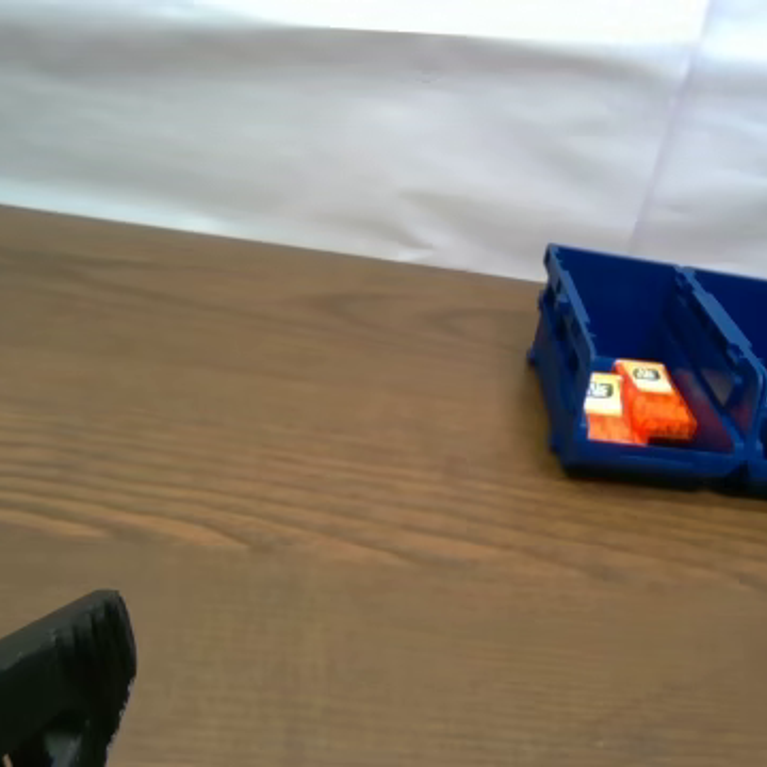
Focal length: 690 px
### Along the approach direction, how far must the gripper still advance to reach the blue tray seen at (640,461)?
The blue tray seen at (640,461): 9.9 inches.

### lateral delta fingertips to the blue tray seen at (640,461)
Approximately 3.4 inches to the right.

